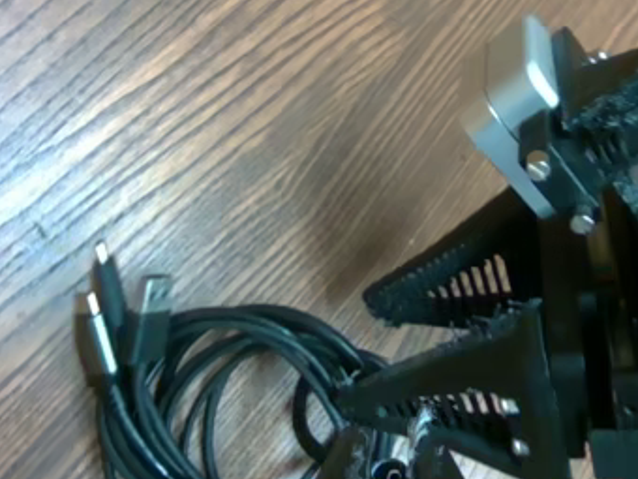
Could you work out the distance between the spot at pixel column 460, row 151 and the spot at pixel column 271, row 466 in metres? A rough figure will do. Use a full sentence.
The spot at pixel column 460, row 151 and the spot at pixel column 271, row 466 sit about 0.18 m from each other.
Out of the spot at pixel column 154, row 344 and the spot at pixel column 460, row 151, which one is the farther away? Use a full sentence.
Comparing the spot at pixel column 460, row 151 and the spot at pixel column 154, row 344, the more distant object is the spot at pixel column 460, row 151.
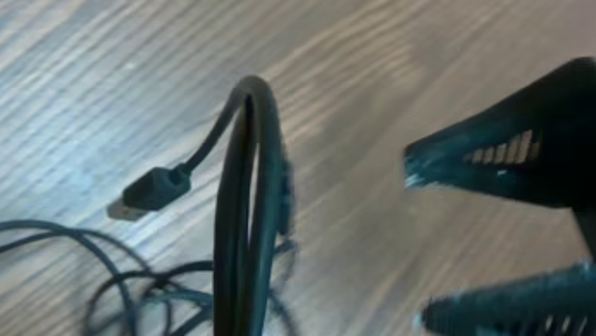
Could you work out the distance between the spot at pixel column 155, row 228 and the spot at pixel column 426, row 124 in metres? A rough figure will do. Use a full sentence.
The spot at pixel column 155, row 228 and the spot at pixel column 426, row 124 sit about 0.22 m from each other.
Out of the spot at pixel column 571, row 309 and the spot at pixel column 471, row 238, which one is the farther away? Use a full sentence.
Comparing the spot at pixel column 471, row 238 and the spot at pixel column 571, row 309, the more distant object is the spot at pixel column 471, row 238.
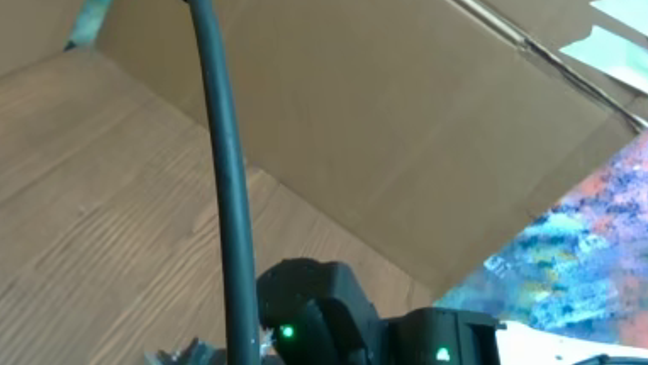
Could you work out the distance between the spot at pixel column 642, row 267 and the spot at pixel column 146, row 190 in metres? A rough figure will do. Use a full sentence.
The spot at pixel column 642, row 267 and the spot at pixel column 146, row 190 sit about 0.81 m from each other.
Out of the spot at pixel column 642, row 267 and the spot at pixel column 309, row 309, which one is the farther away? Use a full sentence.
Comparing the spot at pixel column 309, row 309 and the spot at pixel column 642, row 267, the more distant object is the spot at pixel column 642, row 267.
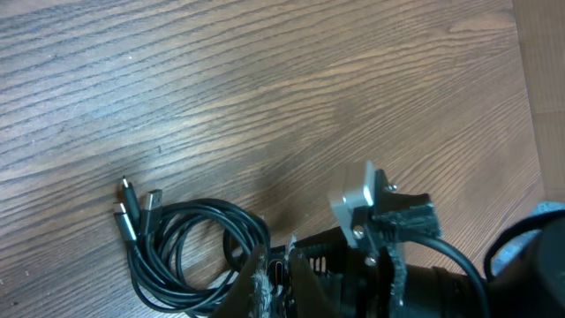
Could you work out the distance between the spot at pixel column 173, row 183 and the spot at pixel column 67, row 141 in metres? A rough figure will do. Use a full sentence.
The spot at pixel column 173, row 183 and the spot at pixel column 67, row 141 sit about 0.08 m from each other.
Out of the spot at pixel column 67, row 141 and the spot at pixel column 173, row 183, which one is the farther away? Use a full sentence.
Comparing the spot at pixel column 173, row 183 and the spot at pixel column 67, row 141, the more distant object is the spot at pixel column 173, row 183.
